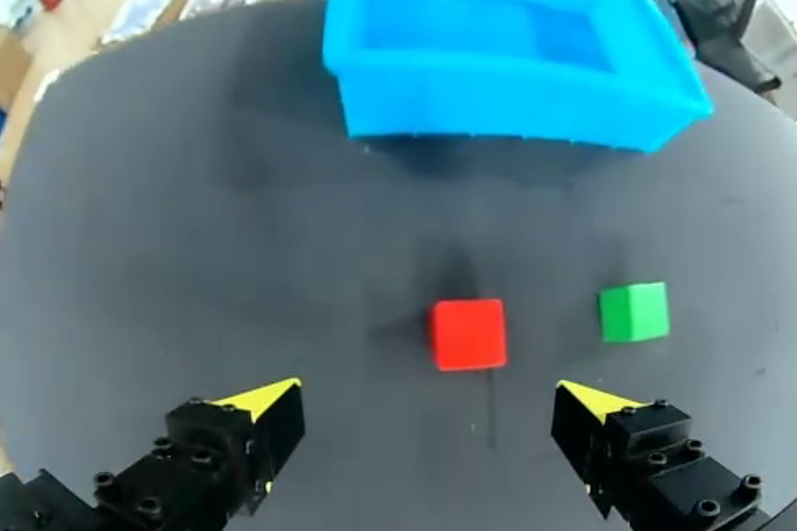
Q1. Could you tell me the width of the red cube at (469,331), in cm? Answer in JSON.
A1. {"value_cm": 3.3}

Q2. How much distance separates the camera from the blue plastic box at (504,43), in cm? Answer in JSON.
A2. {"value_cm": 21.9}

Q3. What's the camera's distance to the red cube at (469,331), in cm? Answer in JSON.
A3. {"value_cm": 14.6}

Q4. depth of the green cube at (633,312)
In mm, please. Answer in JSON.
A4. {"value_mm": 158}

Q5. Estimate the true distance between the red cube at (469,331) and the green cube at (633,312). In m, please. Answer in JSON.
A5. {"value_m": 0.091}

